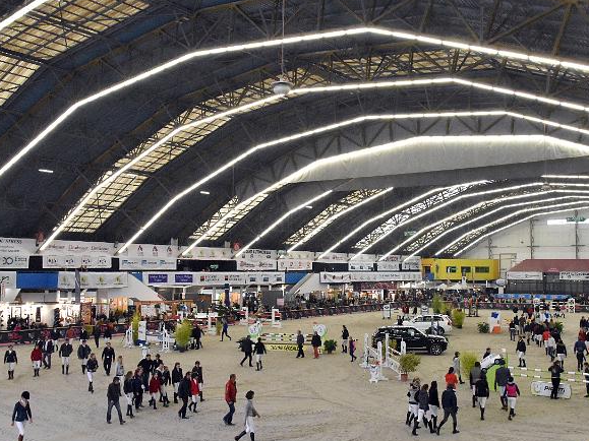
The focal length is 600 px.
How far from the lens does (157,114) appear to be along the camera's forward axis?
35.3 metres

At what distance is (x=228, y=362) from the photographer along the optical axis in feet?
91.5

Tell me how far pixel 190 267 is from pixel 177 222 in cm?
501

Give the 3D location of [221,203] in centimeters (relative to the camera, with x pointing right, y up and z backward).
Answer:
(-600, 138, -4974)

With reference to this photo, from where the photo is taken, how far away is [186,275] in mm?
50896

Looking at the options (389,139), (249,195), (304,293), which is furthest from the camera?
(304,293)

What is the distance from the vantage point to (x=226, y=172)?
150ft

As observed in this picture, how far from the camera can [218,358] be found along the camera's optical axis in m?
29.3

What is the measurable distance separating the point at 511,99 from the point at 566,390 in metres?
16.5

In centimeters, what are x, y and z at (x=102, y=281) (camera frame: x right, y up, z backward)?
(-1382, -443, -4390)

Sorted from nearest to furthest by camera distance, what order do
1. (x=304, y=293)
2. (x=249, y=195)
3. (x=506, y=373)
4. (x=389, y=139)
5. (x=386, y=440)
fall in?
1. (x=386, y=440)
2. (x=506, y=373)
3. (x=389, y=139)
4. (x=249, y=195)
5. (x=304, y=293)

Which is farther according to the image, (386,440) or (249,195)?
(249,195)

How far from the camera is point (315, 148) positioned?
43173 mm

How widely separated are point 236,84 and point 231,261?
25345 millimetres

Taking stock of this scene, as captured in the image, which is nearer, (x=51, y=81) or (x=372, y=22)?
(x=372, y=22)

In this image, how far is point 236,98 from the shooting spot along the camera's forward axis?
35.1 meters

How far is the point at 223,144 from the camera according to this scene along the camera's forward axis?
140ft

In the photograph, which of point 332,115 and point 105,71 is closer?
point 105,71

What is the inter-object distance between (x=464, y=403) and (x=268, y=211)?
37539 millimetres

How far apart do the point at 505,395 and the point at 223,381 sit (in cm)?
1044

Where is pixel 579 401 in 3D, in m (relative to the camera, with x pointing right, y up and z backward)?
(8.98, -5.73, -18.70)

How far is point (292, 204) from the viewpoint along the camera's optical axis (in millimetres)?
52197

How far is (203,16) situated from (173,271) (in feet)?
94.1
